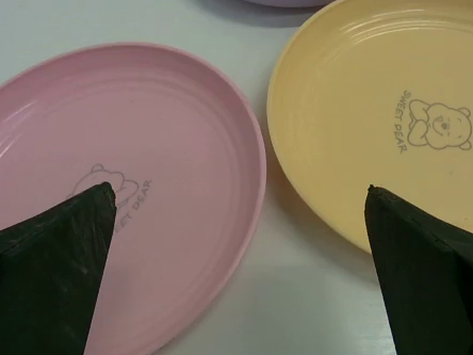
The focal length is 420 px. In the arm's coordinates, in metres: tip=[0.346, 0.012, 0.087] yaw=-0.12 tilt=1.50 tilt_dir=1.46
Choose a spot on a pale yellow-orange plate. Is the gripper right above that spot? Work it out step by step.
Pale yellow-orange plate: at (446, 93)
Going straight down, the gripper lands at: (263, 271)
Offset right in the image: about 0.115 m
Offset up in the image: about 0.101 m
Image right, in the arm's axes = (cos(yaw), sin(yaw)) = (cos(-0.12), sin(-0.12)) = (0.993, -0.120)
Image up, in the arm's axes = (-sin(yaw), cos(yaw)) = (0.120, 0.993)
Move = offset right * image right + offset up * image up = 0.115 * (0.993, -0.120) + 0.101 * (0.120, 0.993) = (0.126, 0.086) m
New position = tip + move = (0.346, 0.012) + (0.126, 0.086) = (0.472, 0.098) m
Distance to move = sqrt(0.126^2 + 0.086^2) = 0.153 m
Lined up (within 0.02 m)? 0.153 >= 0.02, so no
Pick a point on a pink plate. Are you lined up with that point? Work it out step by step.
Pink plate: at (142, 118)
Going straight down, the gripper lands at: (263, 271)
Offset right in the image: about -0.075 m
Offset up in the image: about 0.099 m
Image right, in the arm's axes = (cos(yaw), sin(yaw)) = (cos(-0.12), sin(-0.12)) = (0.993, -0.120)
Image up, in the arm's axes = (-sin(yaw), cos(yaw)) = (0.120, 0.993)
Move = offset right * image right + offset up * image up = -0.075 * (0.993, -0.120) + 0.099 * (0.120, 0.993) = (-0.063, 0.107) m
New position = tip + move = (0.346, 0.012) + (-0.063, 0.107) = (0.283, 0.119) m
Distance to move = sqrt((-0.063)^2 + 0.107^2) = 0.124 m
Lined up (within 0.02 m)? 0.124 >= 0.02, so no
